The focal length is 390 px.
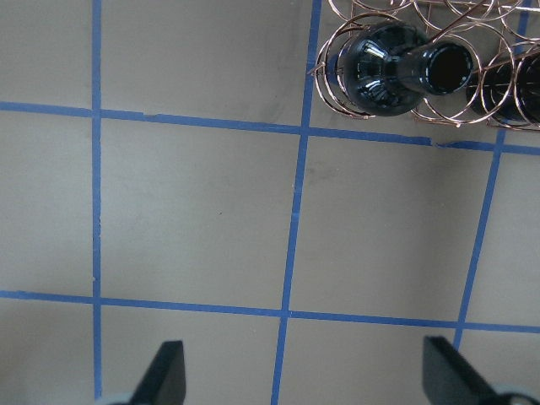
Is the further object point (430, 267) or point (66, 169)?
point (430, 267)

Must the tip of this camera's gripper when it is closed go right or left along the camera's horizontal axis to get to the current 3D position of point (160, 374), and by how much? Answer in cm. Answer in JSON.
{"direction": "left", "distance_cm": 4.6}

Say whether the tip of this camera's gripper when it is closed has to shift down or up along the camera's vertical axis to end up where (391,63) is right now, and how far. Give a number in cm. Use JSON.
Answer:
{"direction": "up", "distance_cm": 15.2}

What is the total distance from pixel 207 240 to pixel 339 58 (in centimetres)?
27.3

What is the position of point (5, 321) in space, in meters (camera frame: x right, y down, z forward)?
(-0.349, 0.156, 0.511)

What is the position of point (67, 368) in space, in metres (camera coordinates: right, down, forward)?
(-0.275, 0.224, 0.527)

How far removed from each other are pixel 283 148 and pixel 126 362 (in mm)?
354

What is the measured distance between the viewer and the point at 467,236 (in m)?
0.498

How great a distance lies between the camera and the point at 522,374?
1.783 ft

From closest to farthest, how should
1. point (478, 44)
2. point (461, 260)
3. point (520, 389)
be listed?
point (478, 44) → point (461, 260) → point (520, 389)

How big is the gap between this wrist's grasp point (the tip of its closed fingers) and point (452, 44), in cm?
17.0

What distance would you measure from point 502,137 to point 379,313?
0.267m

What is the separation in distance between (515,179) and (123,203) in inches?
18.99

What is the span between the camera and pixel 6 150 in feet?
1.520

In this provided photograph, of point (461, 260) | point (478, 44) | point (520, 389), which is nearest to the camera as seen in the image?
point (478, 44)

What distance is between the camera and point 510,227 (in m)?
0.497

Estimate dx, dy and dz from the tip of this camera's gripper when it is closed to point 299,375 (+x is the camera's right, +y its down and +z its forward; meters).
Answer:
(0.027, 0.179, 0.376)

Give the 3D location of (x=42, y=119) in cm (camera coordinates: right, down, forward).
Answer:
(-26.7, -9.7, 45.6)

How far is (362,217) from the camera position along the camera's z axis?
0.489 meters

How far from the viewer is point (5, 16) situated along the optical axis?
431 millimetres

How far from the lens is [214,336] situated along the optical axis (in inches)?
20.52

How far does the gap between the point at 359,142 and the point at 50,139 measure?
36.6 cm

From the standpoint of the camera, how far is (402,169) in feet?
1.565

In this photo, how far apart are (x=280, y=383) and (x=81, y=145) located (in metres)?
0.402

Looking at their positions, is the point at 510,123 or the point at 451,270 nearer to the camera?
the point at 510,123

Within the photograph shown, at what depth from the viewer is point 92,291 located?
50.4 cm

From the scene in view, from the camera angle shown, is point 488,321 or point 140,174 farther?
point 488,321
